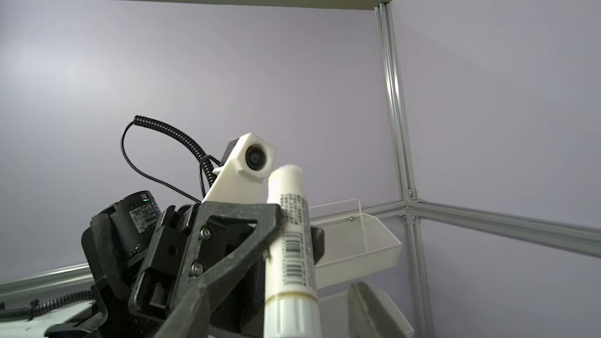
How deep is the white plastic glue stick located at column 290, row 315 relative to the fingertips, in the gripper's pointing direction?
1.6 cm.
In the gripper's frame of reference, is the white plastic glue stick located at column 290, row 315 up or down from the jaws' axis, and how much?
Down 3.1 cm.
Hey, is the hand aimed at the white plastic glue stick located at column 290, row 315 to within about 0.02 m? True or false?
False.
